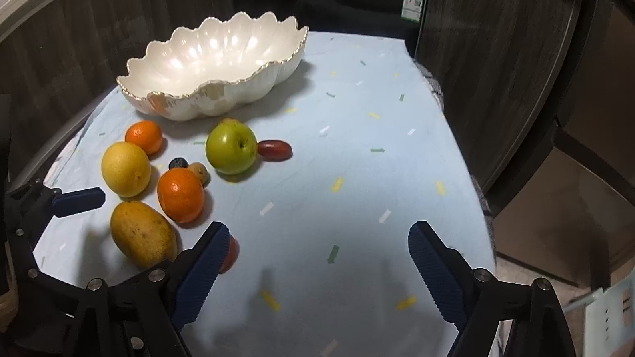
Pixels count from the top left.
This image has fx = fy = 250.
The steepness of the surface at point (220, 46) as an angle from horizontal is 45°.
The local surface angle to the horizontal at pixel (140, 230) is 13°.
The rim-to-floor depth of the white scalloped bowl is 0.061 m.
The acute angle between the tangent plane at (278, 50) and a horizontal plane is 46°.
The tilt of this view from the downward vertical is 39°.
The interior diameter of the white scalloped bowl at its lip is 0.268 m.
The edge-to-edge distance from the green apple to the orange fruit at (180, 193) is 0.023 m.
